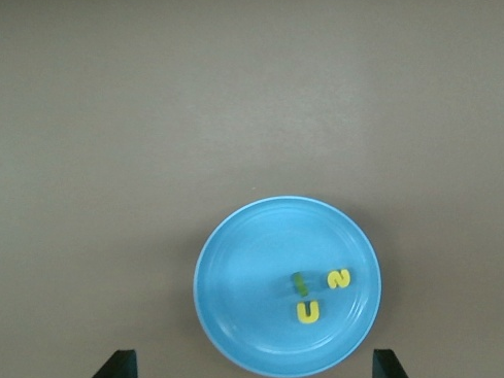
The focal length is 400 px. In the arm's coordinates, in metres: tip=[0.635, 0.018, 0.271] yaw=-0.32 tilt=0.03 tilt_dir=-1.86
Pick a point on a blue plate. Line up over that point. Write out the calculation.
Blue plate: at (272, 313)
Spot straight below the gripper: (271, 234)
Error right in the image: about -0.001 m
Error up in the image: about -0.088 m
Image right, in the arm's axes = (cos(yaw), sin(yaw)) = (cos(-0.32), sin(-0.32)) = (0.949, -0.315)
Image up, in the arm's axes = (-sin(yaw), cos(yaw)) = (0.315, 0.949)
Move = error right * image right + error up * image up = -0.001 * (0.949, -0.315) + (-0.088) * (0.315, 0.949) = (-0.029, -0.083) m
New position = tip + move = (0.635, 0.018) + (-0.029, -0.083) = (0.606, -0.065) m
Distance to move = sqrt((-0.029)^2 + (-0.083)^2) = 0.088 m
Already lined up (within 0.02 m)? 0.088 >= 0.02, so no
